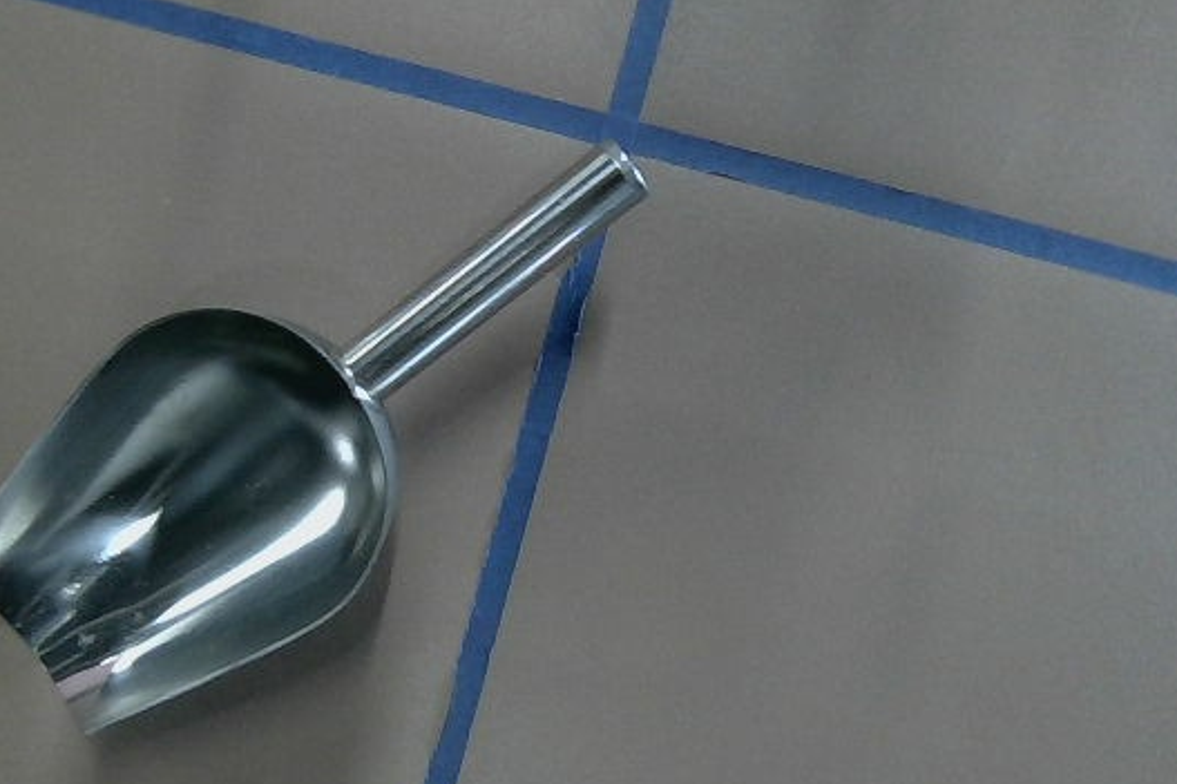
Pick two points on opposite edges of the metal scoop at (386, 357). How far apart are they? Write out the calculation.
Real span: about 23.0 cm
Edges: (23, 637), (634, 167)
Span in the image = sqrt((634 - 23)^2 + (637 - 167)^2) = 771 px
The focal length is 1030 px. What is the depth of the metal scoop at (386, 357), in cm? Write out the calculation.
Depth = focal length * real span / span in the image = 1030 * 23.0 / 771 = 30.7 cm
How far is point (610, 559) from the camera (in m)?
0.326
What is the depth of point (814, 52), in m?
0.319
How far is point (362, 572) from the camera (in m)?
0.294
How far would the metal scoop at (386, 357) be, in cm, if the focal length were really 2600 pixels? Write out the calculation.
Depth = focal length * real span / span in the image = 2600 * 23.0 / 771 = 77.6 cm
